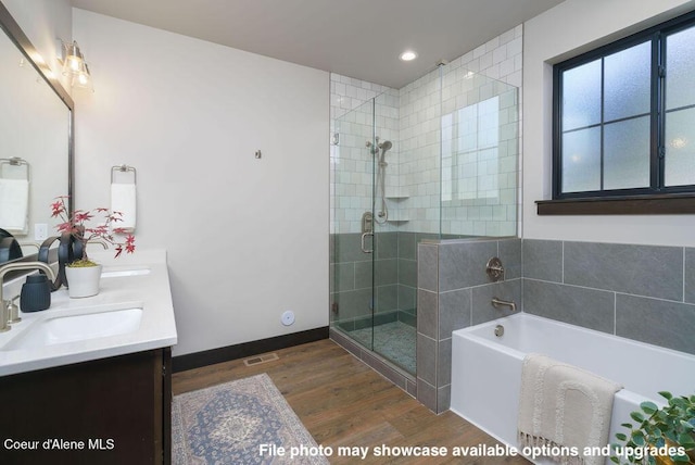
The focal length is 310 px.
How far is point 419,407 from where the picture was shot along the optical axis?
2012 mm

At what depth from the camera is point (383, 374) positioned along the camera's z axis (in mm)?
2416

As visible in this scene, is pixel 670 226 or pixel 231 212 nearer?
pixel 670 226

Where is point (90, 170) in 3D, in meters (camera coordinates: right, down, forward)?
(-1.77, -0.43, 2.17)

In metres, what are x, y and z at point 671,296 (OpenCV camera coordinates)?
(1.75, 0.34, 1.70)

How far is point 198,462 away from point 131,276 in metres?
1.08

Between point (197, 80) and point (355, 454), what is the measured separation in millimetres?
2801

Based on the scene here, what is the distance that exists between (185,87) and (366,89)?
1746 millimetres

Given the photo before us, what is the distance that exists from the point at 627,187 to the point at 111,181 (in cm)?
340

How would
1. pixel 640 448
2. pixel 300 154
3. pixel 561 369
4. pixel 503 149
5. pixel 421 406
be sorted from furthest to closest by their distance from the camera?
1. pixel 300 154
2. pixel 503 149
3. pixel 421 406
4. pixel 561 369
5. pixel 640 448

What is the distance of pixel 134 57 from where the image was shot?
229 centimetres

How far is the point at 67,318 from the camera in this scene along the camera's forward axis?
3.81 feet

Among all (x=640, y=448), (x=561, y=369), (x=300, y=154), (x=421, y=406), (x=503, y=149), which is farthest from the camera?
(x=300, y=154)

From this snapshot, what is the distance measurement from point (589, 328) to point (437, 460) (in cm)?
132

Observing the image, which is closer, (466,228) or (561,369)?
(561,369)

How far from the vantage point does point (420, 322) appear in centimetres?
208

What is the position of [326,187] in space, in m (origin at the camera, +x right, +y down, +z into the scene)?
(-0.21, -0.45, 3.11)

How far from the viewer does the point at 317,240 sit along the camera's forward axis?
3086 millimetres

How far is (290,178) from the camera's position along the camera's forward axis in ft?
9.57

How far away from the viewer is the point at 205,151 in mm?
2547

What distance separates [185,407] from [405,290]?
193cm

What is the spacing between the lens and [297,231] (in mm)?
2975

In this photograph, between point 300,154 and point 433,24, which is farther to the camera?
point 300,154
